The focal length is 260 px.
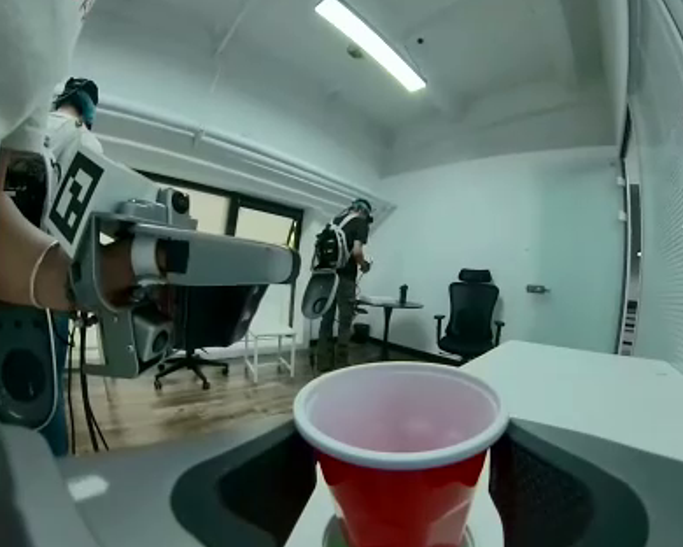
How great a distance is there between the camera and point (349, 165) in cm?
375.9

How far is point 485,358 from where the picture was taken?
0.675 m

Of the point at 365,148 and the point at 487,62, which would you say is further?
the point at 365,148

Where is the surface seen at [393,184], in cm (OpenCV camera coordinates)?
(73.8, -134.6, 390.4)

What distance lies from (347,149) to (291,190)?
1117 millimetres

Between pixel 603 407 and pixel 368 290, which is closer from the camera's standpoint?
pixel 603 407

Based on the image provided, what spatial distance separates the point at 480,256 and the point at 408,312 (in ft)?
3.960

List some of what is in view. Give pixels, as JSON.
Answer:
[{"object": "red cup", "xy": [401, 491]}]

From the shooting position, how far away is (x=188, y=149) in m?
2.461

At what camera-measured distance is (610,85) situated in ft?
4.740

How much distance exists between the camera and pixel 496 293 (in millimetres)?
2420

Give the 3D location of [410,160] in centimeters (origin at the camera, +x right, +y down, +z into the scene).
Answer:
(95.5, -168.4, 370.9)

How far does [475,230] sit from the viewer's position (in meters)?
2.803

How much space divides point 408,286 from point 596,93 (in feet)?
10.891

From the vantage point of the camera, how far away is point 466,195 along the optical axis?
9.652 ft

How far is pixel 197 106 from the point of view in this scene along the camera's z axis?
8.283 feet

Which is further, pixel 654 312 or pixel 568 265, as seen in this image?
pixel 568 265

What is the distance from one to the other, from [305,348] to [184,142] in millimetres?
2681
